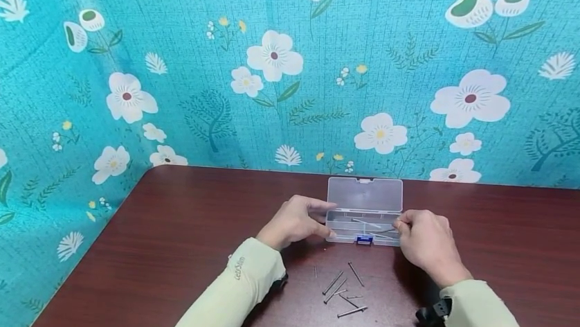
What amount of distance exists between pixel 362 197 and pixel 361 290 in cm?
19.0

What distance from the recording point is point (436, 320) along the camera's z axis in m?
0.41

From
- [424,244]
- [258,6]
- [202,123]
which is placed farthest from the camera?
[202,123]

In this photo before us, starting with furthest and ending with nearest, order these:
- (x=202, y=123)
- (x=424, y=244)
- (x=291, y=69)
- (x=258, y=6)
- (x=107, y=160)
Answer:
(x=202, y=123) → (x=107, y=160) → (x=291, y=69) → (x=258, y=6) → (x=424, y=244)

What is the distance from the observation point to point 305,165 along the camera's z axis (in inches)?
28.02

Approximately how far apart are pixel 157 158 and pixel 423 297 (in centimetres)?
64.5

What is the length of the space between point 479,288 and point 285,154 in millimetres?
440

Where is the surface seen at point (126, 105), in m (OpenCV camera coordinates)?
(-0.330, -0.127, 0.666)

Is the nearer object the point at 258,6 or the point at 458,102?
the point at 258,6

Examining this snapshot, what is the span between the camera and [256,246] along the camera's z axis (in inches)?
17.71

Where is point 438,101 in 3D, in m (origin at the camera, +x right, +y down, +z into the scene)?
(0.247, -0.114, 0.556)

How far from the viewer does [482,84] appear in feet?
1.74

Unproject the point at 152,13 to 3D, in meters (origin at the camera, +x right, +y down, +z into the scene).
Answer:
(-0.215, -0.258, 0.531)

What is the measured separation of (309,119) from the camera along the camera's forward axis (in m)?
0.62

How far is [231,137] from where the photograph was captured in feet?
2.26

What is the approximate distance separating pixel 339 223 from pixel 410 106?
0.850 ft

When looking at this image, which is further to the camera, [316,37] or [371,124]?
[371,124]

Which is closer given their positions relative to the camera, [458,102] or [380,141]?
[458,102]

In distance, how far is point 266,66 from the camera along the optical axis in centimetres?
55.7

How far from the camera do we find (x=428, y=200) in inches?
25.72

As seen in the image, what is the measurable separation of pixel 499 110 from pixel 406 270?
1.072 feet

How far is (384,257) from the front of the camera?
1.794 ft

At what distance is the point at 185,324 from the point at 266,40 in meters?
0.46
